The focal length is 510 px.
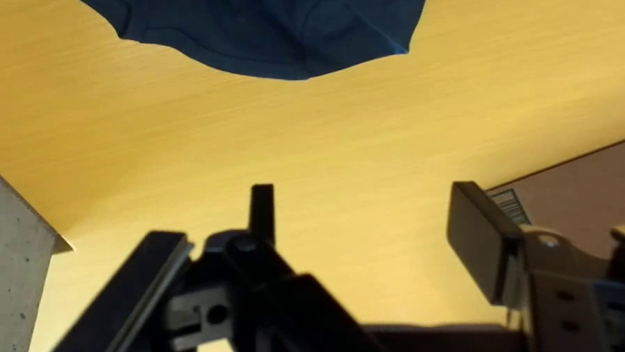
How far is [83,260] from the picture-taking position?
21.81 inches

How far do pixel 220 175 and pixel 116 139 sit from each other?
10.0cm

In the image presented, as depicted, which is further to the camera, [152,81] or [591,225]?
[591,225]

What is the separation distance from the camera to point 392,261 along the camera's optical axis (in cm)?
62.6

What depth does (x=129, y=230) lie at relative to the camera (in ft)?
1.708

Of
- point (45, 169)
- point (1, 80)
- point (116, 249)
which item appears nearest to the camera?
point (1, 80)

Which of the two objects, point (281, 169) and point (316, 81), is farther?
point (281, 169)

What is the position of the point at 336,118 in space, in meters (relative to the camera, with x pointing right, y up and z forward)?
(0.020, 0.049, 0.441)

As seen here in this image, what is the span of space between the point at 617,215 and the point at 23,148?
522 mm

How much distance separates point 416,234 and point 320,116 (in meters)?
0.219

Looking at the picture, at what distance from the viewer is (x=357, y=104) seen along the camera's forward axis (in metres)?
0.432

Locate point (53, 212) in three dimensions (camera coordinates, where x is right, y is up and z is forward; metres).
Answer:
(-0.256, -0.037, 0.492)

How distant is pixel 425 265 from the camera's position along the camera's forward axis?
2.100 feet

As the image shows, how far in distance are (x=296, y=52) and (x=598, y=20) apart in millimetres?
229

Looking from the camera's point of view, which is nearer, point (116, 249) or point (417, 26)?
point (417, 26)

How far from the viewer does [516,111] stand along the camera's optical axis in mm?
459

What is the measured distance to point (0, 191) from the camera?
447 mm

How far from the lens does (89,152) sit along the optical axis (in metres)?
0.435

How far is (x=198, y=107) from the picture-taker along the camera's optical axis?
16.31 inches

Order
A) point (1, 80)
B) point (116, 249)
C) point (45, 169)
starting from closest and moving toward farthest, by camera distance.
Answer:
1. point (1, 80)
2. point (45, 169)
3. point (116, 249)

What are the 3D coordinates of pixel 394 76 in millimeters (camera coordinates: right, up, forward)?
(65, 80, 413)

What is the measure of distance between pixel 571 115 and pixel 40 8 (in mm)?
442

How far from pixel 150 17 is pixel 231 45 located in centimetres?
6.0
